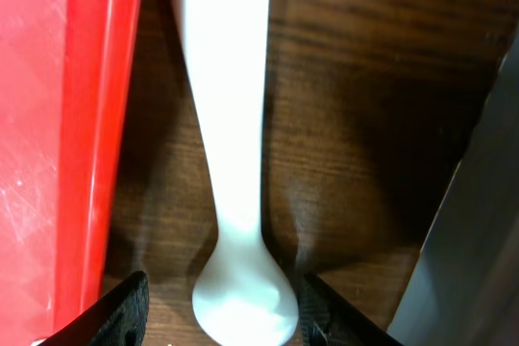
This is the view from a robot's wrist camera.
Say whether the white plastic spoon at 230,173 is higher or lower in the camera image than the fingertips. Higher
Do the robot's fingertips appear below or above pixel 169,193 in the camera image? Below
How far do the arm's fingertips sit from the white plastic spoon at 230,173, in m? Approx. 0.037 meters
